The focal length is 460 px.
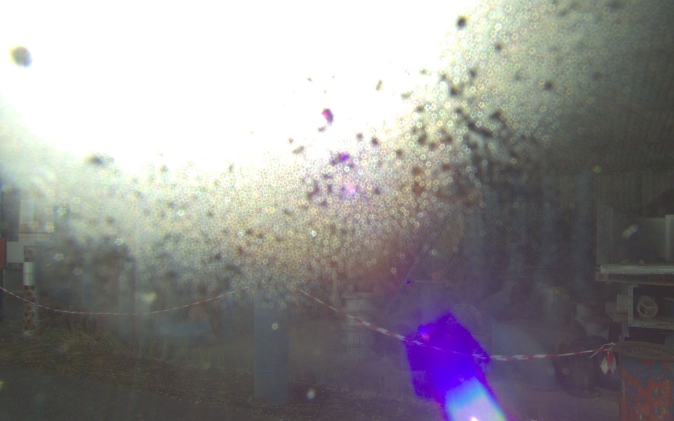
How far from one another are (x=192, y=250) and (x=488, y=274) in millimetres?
4777

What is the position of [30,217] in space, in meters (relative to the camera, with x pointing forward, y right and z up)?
(11.46, -7.11, -0.18)

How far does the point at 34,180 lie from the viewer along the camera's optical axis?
11569mm

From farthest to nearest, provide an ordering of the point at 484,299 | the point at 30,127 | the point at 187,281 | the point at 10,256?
1. the point at 30,127
2. the point at 10,256
3. the point at 187,281
4. the point at 484,299

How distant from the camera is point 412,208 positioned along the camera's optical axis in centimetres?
1967

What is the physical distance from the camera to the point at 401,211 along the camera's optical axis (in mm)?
19905

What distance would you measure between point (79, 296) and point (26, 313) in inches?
52.1

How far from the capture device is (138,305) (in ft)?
21.9

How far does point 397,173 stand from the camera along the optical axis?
1888 cm

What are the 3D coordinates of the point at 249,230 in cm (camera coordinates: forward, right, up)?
(1612, -295, -67)

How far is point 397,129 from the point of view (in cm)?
1398

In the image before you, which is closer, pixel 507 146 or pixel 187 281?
pixel 187 281

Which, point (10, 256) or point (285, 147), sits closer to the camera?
point (10, 256)

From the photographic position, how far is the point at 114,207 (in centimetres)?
1228

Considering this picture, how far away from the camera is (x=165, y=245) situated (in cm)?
741

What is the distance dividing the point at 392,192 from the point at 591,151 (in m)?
8.30

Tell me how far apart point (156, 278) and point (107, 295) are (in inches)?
78.4

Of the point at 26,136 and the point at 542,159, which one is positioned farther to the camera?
the point at 26,136

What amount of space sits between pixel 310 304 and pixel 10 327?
4.75 metres

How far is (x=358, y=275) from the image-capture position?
1105 centimetres

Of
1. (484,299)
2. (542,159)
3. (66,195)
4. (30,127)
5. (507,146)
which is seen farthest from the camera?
(30,127)

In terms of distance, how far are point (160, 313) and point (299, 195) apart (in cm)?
1584

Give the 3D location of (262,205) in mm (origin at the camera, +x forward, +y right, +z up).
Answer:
(16801, -2625, 172)
